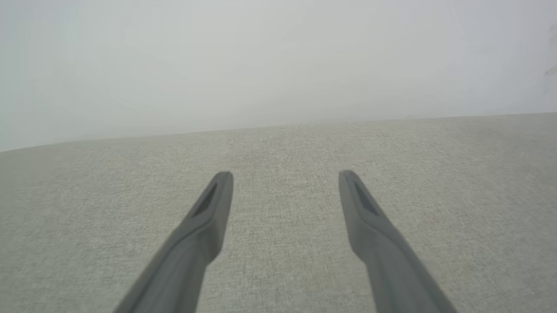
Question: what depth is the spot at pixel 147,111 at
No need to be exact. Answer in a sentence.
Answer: By my estimate, the spot at pixel 147,111 is 22in from the camera.

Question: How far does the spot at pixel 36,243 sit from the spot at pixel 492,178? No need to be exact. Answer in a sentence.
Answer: Between the spot at pixel 492,178 and the spot at pixel 36,243, the distance is 16in.

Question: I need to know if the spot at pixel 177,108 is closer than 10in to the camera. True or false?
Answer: False.

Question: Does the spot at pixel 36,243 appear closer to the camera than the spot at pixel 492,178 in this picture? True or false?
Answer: True.

